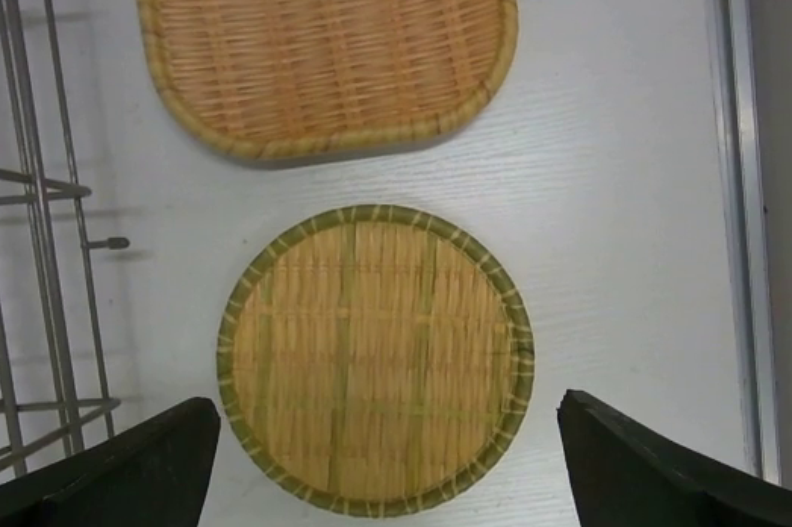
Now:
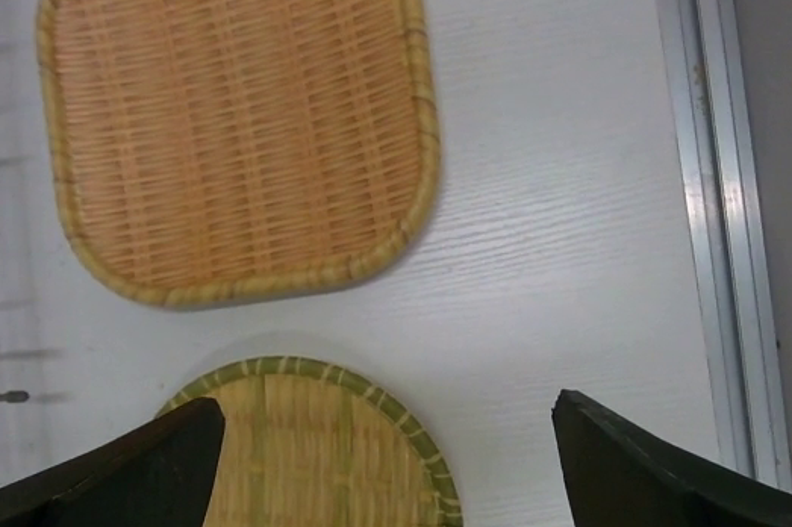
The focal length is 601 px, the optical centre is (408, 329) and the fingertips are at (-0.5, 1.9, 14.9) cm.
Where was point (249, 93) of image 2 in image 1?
out of view
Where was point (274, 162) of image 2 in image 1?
[358, 27]
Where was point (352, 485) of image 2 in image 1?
[432, 322]
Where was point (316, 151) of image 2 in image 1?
[399, 18]
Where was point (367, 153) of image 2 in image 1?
[448, 21]
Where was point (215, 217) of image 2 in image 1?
[303, 76]
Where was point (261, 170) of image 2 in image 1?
[345, 34]
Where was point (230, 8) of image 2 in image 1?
out of view
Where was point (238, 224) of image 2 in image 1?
[326, 84]
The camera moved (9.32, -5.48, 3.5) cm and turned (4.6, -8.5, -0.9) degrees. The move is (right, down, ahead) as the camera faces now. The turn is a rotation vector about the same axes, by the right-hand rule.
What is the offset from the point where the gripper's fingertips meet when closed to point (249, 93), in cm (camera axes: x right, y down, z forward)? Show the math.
In image 1: out of view, so can't triangulate
Depth by eye ≈ 30.6 cm
Right of the camera ≈ -8.2 cm
Down from the camera ≈ -12.2 cm
From the fingertips = (right, down, depth) − fingertips = (-8.2, -12.2, 30.6) − (-0.5, 1.9, 14.9) = (-7.7, -14.1, 15.7) cm
Between the fingers? no
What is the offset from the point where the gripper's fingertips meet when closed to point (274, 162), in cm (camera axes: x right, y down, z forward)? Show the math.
In image 1: (358, 27)
Lens distortion: small
Corrected for the turn = (358, 27) rotated by (-4.6, 8.5, 0.9) degrees = (452, 85)
Disparity in x = 452 − 274 = 178 px
Pixels from centre = 452 − 408 = 44 px
Depth = (focal length × move right − pixels from centre × move ahead) ÷ disparity = (601 × 9.32 − 44 × 3.5) ÷ 178 = (5601.32 − 154) ÷ 178 = 5447.32 ÷ 178 = 30.6 cm
Right of the camera = (x − centre x) × depth ÷ focal length = (274 − 408) × 30.6 ÷ 601 = -6.8 cm
Down from the camera = (y − centre y) × depth ÷ focal length = (162 − 329) × 30.6 ÷ 601 = -8.5 cm
From the fingertips = (right, down, depth) − fingertips = (-6.8, -8.5, 30.6) − (-0.5, 1.9, 14.9) = (-6.3, -10.4, 15.7) cm
Between the fingers? no
